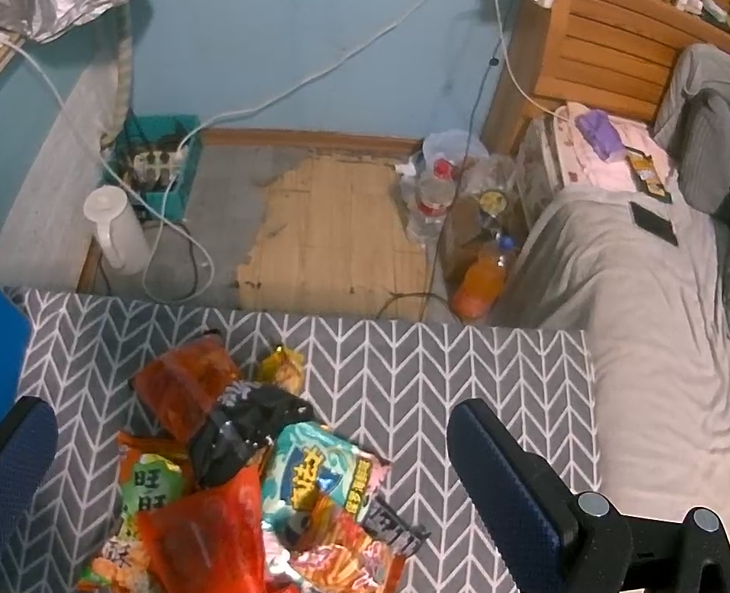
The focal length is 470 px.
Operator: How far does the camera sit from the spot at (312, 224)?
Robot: Around 1384 mm.
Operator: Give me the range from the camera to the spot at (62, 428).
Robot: Around 373 mm.
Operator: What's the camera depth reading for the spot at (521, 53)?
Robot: Around 1094 mm.
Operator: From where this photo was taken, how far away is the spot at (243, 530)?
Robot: Around 294 mm.
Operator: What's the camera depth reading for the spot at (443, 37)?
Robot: Around 1170 mm.
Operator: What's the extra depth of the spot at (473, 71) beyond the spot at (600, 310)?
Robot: Around 435 mm.
